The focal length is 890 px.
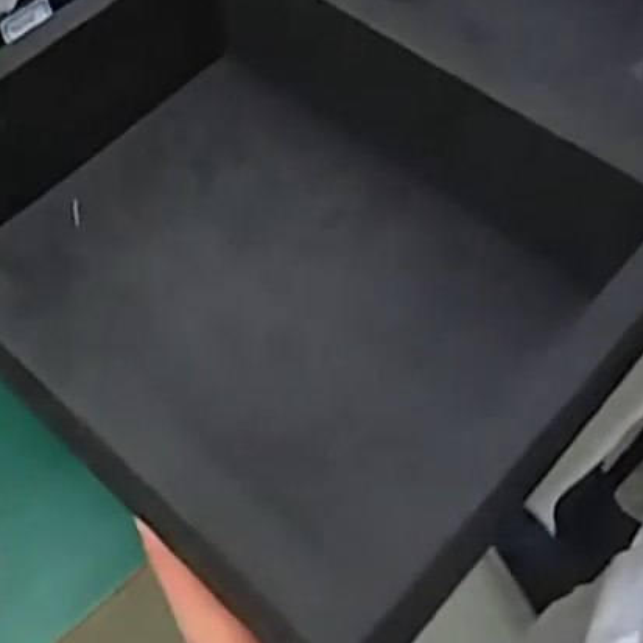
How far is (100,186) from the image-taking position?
1.877ft

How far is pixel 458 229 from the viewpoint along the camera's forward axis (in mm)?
547

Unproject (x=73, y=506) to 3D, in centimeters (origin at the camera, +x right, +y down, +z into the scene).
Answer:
(-16.8, 12.5, 60.1)

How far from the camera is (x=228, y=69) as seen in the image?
1.980 ft

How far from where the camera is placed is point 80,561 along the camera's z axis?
58.9 centimetres

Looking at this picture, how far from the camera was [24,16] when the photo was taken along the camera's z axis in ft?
2.503

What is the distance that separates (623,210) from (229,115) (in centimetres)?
25.4

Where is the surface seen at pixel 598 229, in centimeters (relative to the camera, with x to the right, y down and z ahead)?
(16.1, -5.4, 52.5)

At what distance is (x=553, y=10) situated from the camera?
0.607m

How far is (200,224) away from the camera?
0.567 meters

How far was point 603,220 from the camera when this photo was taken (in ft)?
1.722

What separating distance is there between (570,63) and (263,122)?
8.26 inches

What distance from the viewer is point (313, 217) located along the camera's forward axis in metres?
0.564

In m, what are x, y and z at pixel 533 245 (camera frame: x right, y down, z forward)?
(0.125, -0.046, 0.533)

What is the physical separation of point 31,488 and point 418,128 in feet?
1.168

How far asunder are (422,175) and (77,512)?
0.320 meters
